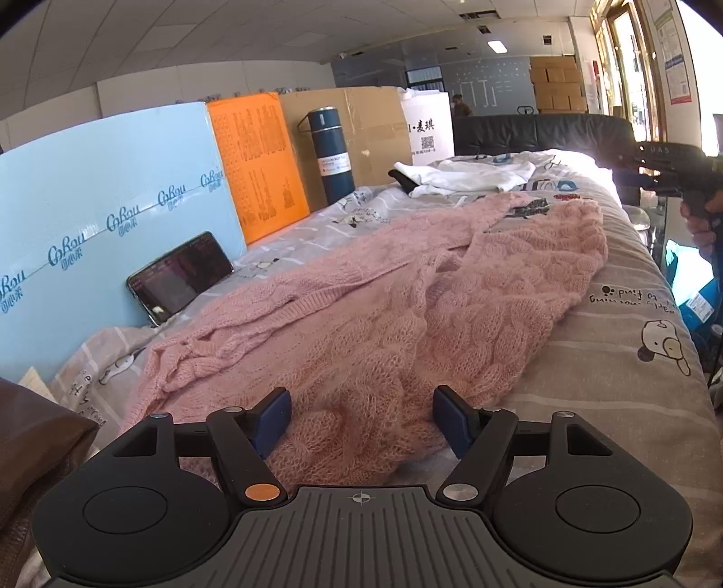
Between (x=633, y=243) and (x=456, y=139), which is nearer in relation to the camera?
(x=633, y=243)

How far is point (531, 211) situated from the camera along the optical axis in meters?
0.423

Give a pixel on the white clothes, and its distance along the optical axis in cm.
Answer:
(475, 174), 63.1 cm

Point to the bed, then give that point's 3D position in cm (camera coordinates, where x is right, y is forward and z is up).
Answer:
(633, 326), at (18.3, 17.4, -1.0)

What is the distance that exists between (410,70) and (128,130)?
638.4cm

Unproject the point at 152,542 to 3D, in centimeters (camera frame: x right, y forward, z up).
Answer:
(-3.7, 4.0, -4.1)

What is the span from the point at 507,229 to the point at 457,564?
1.296 ft

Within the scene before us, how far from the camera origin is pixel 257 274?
392 mm

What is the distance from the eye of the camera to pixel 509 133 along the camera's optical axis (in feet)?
5.485

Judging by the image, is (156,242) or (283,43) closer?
(156,242)

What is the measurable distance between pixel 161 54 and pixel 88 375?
4.363 meters

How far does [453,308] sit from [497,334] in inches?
1.45

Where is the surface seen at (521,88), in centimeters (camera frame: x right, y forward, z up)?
(268.6, 431.7, 375.5)

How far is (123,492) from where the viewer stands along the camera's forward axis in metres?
0.049

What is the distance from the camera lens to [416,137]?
98.4cm

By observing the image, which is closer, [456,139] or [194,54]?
[456,139]

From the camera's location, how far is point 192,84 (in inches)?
131.60

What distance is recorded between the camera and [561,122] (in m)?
1.445

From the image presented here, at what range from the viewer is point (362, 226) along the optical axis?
0.472 metres

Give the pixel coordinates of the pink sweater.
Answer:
(407, 308)
